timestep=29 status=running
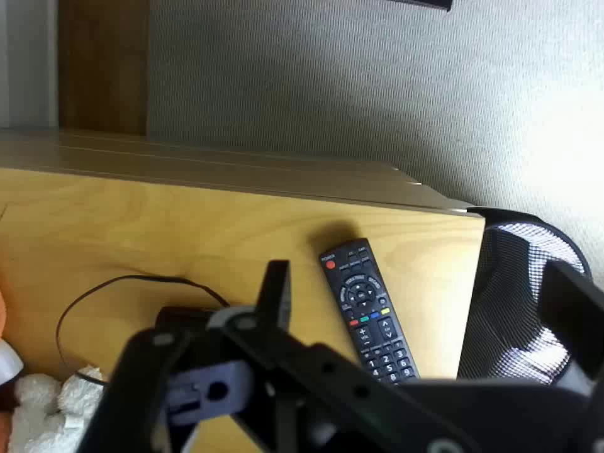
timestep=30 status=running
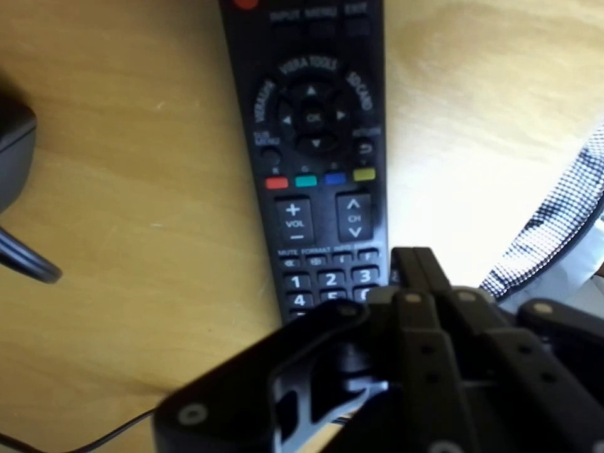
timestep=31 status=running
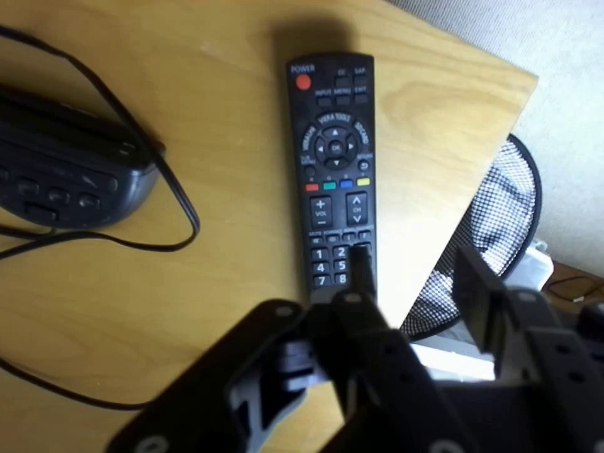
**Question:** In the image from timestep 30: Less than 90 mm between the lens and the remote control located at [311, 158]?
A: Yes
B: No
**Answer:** B: No

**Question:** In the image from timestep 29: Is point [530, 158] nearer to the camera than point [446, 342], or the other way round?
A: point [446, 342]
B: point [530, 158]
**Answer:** A: point [446, 342]

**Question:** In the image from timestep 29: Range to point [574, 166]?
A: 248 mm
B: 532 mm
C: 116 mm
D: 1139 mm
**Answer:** D: 1139 mm

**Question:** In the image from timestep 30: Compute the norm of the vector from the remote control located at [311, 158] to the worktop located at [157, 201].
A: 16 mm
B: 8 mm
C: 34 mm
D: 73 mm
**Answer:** D: 73 mm

